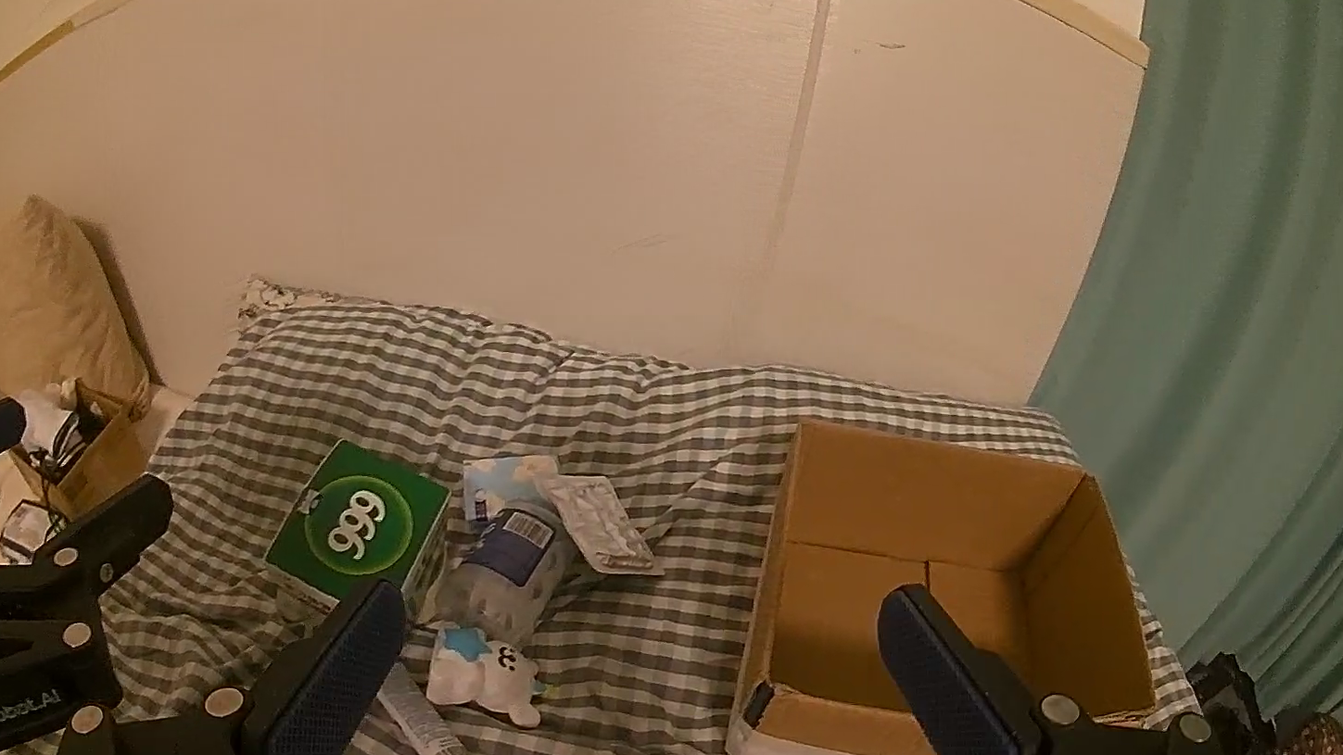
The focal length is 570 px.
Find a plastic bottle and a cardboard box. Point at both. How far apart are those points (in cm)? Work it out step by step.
Plastic bottle: at (502, 584), depth ~ 31.1 cm
Cardboard box: at (1012, 542), depth ~ 33.9 cm
Gap across the image ~ 34.2 cm
Depth gap = 33.9 - 31.1 = 2.8 cm
Distance = sqrt(gap across the image**2 + depth gap**2) = sqrt(34.2**2 + 2.8**2) = 34.3 cm
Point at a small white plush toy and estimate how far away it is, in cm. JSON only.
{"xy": [482, 672], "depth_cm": 27.1}
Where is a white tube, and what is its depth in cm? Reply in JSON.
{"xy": [424, 730], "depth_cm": 23.7}
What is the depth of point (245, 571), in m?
0.327
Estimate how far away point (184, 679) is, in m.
0.205
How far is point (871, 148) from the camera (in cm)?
40.8
